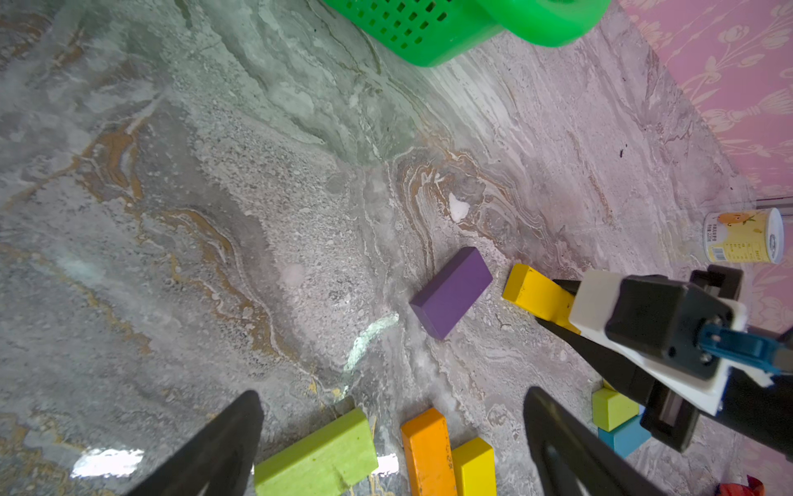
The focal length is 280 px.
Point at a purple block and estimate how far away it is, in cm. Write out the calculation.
Pixel: (450, 292)
Edges: (421, 324), (484, 261)
Span in pixels = √((484 − 421)² + (324 − 261)²) = 89 px
True span ≈ 6.3 cm
Depth = focal length × true span / span in pixels = 280 × 6.3 / 89 = 19.8 cm
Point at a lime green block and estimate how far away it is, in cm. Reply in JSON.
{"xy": [317, 454], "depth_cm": 14.4}
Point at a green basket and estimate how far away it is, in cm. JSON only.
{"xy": [412, 30], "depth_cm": 15.4}
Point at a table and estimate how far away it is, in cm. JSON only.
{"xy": [215, 215], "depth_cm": 13.9}
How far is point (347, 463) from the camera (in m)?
0.151
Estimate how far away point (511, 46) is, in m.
0.243
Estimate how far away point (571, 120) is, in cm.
28.1
